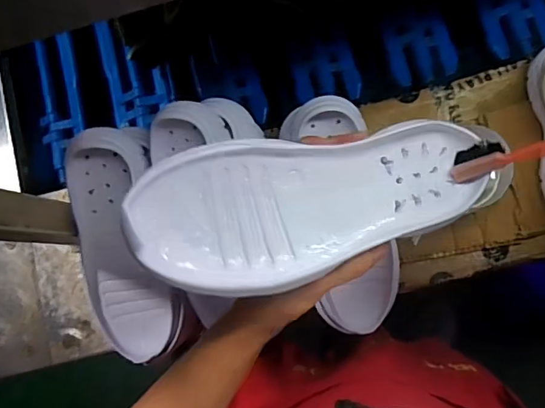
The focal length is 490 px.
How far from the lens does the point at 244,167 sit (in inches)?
12.51

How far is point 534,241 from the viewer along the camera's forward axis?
0.590m

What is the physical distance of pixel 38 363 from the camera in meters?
0.694

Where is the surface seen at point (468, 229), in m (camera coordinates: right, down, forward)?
(0.244, 0.032, 0.594)

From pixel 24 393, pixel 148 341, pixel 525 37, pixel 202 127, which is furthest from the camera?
pixel 24 393

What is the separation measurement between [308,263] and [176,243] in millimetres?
87

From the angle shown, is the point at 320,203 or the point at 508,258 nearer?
the point at 320,203

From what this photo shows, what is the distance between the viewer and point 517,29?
0.661m

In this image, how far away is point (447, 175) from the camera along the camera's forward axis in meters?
0.376

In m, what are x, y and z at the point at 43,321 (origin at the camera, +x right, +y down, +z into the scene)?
(-0.313, 0.161, 0.695)

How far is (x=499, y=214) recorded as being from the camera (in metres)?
0.590

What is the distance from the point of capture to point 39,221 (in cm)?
52.2

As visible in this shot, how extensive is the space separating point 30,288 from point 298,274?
53.1cm

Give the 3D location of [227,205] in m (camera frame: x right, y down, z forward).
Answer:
(-0.029, 0.001, 0.315)

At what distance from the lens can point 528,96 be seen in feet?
1.972

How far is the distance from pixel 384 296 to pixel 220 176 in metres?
0.312

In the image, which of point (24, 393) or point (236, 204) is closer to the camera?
point (236, 204)

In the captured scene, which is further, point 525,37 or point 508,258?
point 525,37

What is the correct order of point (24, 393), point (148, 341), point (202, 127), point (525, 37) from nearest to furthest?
point (202, 127) < point (148, 341) < point (525, 37) < point (24, 393)

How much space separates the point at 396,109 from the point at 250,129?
212 mm

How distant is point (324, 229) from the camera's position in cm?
33.0

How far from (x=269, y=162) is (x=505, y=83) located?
17.41 inches

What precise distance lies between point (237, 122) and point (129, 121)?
0.273 metres
